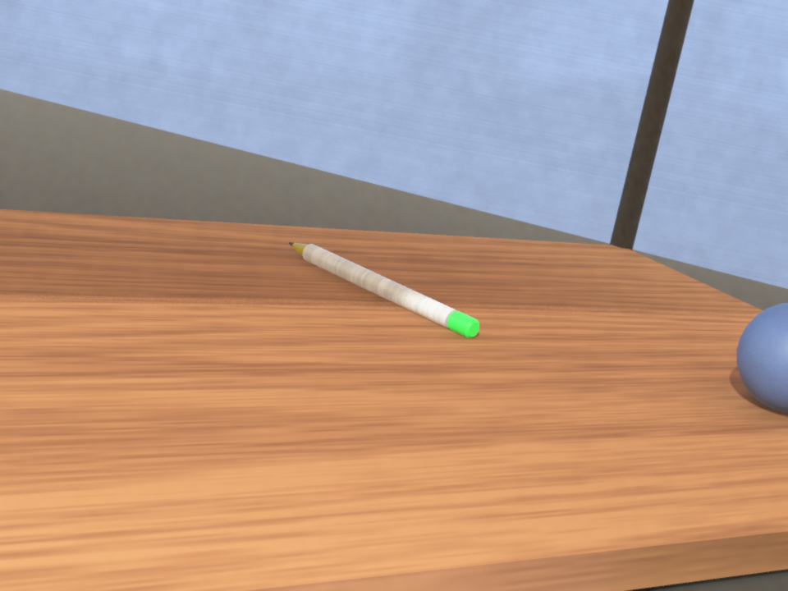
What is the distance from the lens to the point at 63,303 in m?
0.40

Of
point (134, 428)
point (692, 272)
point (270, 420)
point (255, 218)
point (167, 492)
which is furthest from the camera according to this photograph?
point (692, 272)

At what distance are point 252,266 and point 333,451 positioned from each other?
0.580ft

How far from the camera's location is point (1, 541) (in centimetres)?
24.8

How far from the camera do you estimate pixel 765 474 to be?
369 mm

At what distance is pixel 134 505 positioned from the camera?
0.899 feet

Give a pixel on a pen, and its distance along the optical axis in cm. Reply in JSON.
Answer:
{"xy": [390, 290], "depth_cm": 47.2}

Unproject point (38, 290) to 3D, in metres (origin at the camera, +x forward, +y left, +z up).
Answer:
(0.407, 0.121, 0.002)

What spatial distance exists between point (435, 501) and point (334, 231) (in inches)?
11.20

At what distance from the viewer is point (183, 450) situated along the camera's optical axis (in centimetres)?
30.7

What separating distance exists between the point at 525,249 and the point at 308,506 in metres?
0.35

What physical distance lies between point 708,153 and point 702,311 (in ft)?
7.34

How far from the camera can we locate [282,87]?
273.2cm

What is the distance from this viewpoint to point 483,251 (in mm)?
593

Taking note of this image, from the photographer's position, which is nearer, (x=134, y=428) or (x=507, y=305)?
(x=134, y=428)

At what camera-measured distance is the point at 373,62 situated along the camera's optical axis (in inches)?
106.40

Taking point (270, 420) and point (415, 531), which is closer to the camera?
point (415, 531)

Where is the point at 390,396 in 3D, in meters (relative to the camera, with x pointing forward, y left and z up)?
(0.373, 0.001, -0.031)
